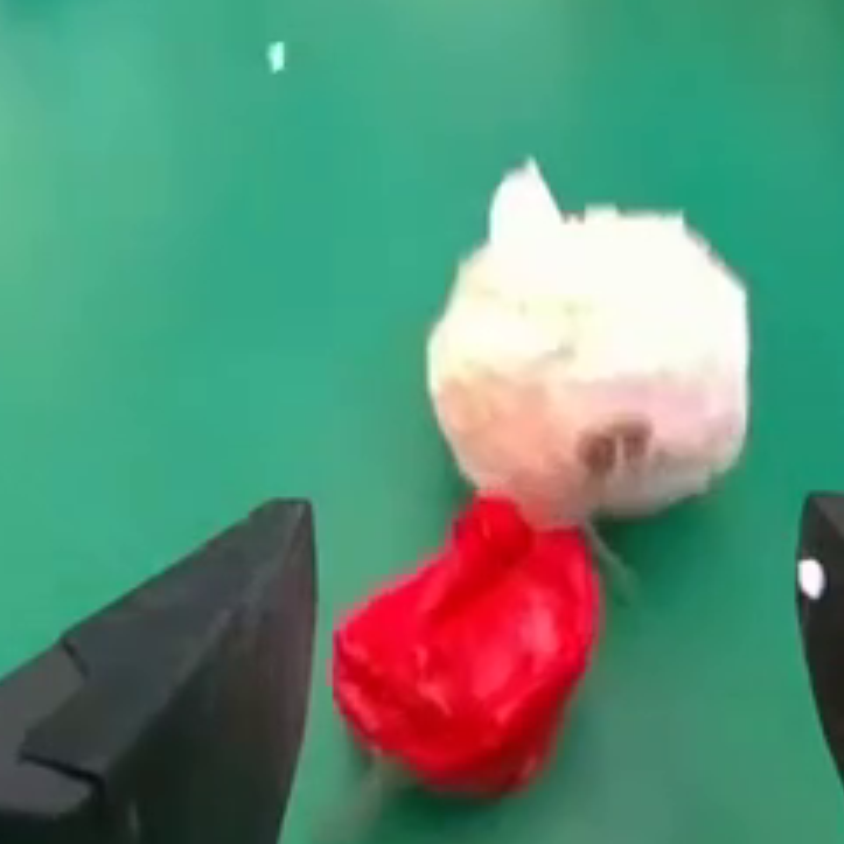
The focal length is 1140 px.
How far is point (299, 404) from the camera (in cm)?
18.9
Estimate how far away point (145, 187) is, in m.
0.23
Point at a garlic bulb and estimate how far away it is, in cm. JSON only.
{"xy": [590, 362], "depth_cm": 14.3}
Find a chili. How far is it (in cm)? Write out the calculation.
Location: (471, 653)
Edge pixels: (408, 771), (519, 514)
Span in pixels = sqrt((519 - 408)^2 + (771 - 514)^2) = 280 px
Real span: about 3.4 cm
Distance from the camera = focal length * real span / span in pixels = 1140 * 3.4 / 280 = 13.8 cm
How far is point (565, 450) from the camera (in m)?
0.14
